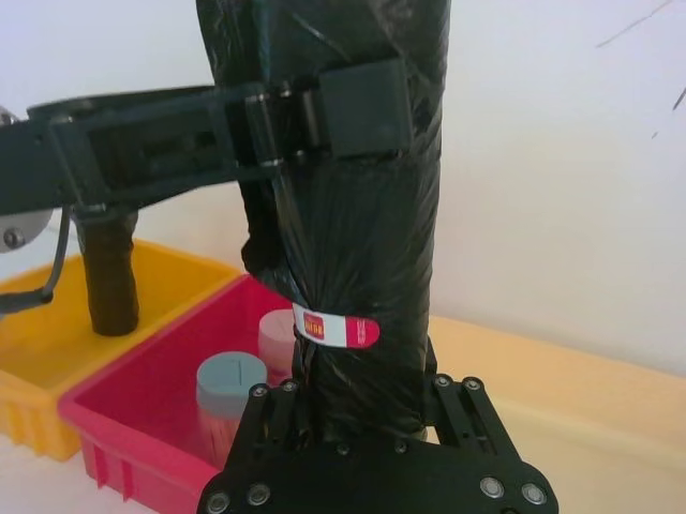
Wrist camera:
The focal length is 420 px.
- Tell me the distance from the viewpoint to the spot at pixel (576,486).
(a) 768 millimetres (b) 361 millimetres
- b
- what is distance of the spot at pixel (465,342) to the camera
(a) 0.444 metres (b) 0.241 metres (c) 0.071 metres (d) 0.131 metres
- a
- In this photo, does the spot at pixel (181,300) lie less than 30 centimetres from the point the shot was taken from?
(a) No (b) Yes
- a
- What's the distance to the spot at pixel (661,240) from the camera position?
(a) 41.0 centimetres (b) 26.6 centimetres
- a
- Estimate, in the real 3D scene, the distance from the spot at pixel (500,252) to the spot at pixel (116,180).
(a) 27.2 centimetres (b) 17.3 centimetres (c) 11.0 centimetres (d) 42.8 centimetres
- d
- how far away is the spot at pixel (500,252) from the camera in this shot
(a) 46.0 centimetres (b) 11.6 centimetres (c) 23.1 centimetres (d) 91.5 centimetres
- a
